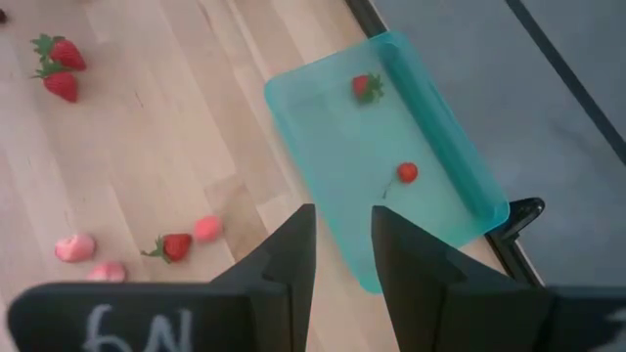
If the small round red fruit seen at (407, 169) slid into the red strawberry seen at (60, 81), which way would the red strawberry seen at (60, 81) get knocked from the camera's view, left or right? left
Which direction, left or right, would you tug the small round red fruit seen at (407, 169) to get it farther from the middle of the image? right
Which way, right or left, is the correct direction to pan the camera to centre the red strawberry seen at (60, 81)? left
